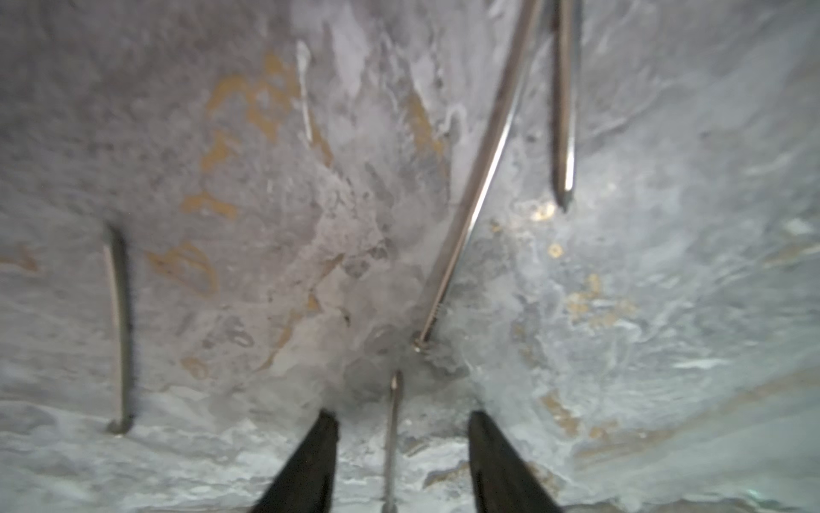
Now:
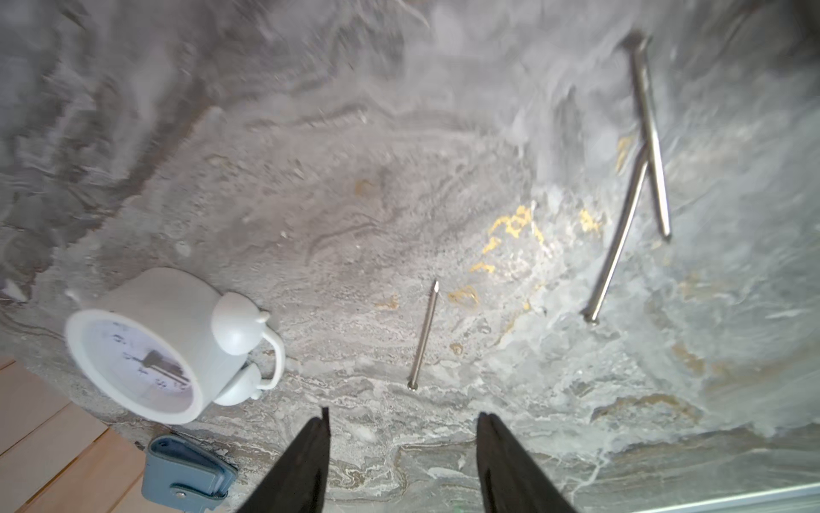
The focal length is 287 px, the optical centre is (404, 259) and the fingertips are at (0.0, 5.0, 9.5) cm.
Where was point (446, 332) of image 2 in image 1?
[167, 335]
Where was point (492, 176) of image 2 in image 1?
out of view
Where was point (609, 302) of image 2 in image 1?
[455, 315]
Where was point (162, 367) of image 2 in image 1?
out of view
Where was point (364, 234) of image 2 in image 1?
out of view
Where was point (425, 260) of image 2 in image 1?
[71, 165]
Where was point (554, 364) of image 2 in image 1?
[369, 407]
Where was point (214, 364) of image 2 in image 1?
out of view
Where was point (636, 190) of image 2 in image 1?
[521, 69]
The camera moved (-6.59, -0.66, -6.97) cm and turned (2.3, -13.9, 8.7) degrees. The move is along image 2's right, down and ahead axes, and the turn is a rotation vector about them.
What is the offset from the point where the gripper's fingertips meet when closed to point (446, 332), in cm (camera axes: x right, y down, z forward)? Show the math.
Match in image 1: (167, 335)
Lens distortion: small
Corrected for the turn = (167, 335) rotated by (-2.3, 13.9, -8.7) degrees = (276, 361)
Parallax in x = 276 - 446 = -170 px
Pixels from centre = 276 - 404 = -128 px
Depth = (focal length * move right - pixels from centre * move ahead) / parallax = (287 * (-6.59) - (-128) * (-6.97)) / (-170) = (-1891.33 - 892.16) / (-170) = -2783.49 / (-170) = 16.4 cm
Right of the camera: about 2.4 cm
Down from the camera: about 3.9 cm
Offset = (right, down, depth) - fingertips = (2.4, 3.9, 16.4) - (0.0, 5.0, 9.5) = (2.4, -1.1, 6.9) cm
Would closing now pinch that exact spot? no
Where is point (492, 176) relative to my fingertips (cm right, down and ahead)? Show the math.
Match in image 1: out of view, so can't triangulate
Depth: about 12.3 cm
Right of the camera: about 3.8 cm
Down from the camera: about -3.3 cm
Offset = (right, down, depth) - fingertips = (3.8, -3.3, 12.3) - (0.0, 5.0, 9.5) = (3.8, -8.3, 2.8) cm
Would closing now pinch that exact spot? no
